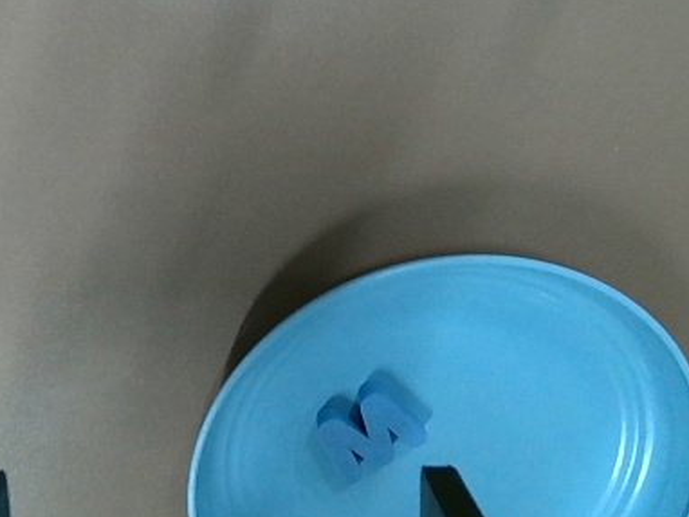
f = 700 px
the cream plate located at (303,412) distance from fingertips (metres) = Not in this picture.
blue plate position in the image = (549,364)
